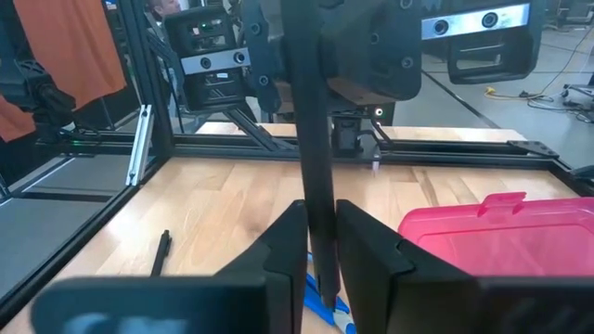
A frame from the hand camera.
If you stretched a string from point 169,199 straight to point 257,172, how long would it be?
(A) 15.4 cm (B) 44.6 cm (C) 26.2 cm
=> A
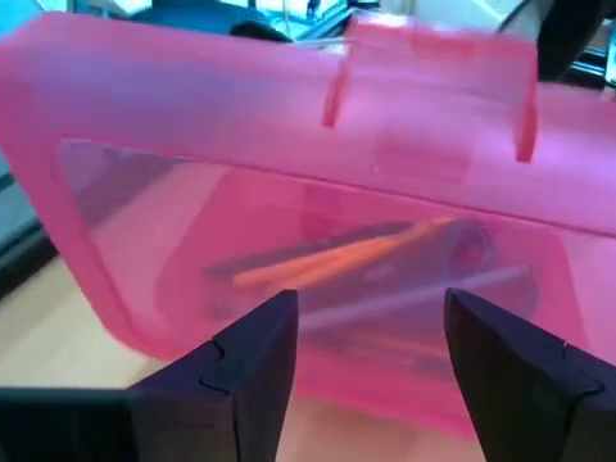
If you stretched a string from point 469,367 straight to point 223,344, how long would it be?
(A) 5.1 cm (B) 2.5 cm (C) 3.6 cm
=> A
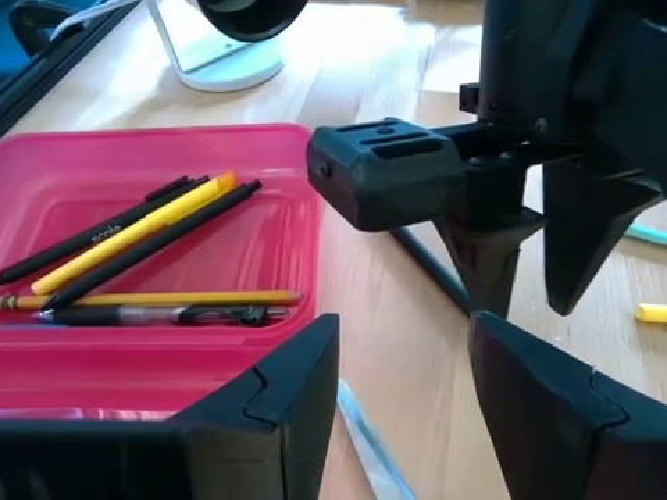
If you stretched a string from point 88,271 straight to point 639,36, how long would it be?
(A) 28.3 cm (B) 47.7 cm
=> A
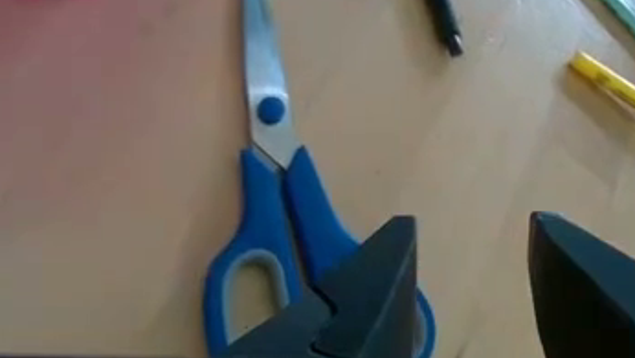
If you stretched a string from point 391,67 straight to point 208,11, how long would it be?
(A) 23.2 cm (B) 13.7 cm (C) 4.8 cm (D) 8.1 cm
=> D
